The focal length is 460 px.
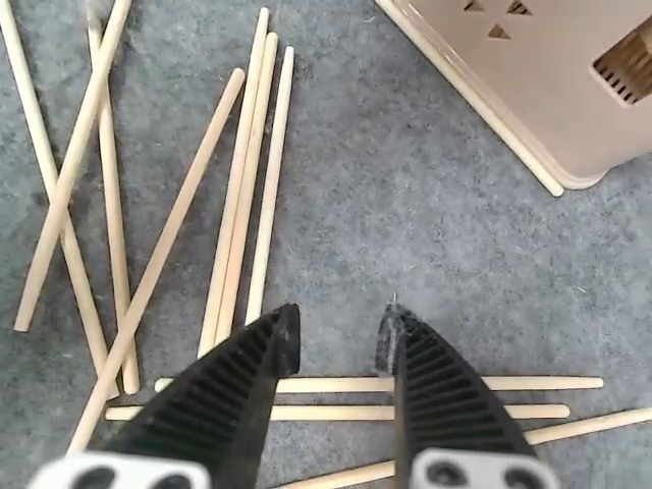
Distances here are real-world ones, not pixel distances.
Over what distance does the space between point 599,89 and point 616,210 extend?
0.261 feet

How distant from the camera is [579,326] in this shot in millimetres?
217

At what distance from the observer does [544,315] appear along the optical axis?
21.5 cm

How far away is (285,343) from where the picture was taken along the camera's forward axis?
0.403 feet

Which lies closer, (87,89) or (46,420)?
(46,420)

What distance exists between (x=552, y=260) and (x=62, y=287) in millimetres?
216

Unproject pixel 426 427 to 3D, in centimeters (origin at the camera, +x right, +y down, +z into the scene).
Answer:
(1.6, 3.2, 8.1)

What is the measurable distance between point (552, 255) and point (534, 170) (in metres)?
0.042

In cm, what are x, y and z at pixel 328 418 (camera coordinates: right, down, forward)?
(-0.3, 7.1, 18.7)

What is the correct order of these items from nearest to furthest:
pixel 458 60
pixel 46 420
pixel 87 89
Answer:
pixel 46 420
pixel 87 89
pixel 458 60

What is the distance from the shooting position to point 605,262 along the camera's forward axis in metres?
0.226

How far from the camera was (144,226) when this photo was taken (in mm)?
192

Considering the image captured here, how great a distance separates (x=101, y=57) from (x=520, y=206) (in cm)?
20.1

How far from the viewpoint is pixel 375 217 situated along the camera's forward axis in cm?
20.9

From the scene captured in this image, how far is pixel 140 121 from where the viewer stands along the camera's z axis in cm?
19.9

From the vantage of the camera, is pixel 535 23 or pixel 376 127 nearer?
pixel 535 23

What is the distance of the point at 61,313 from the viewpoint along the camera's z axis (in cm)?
18.1
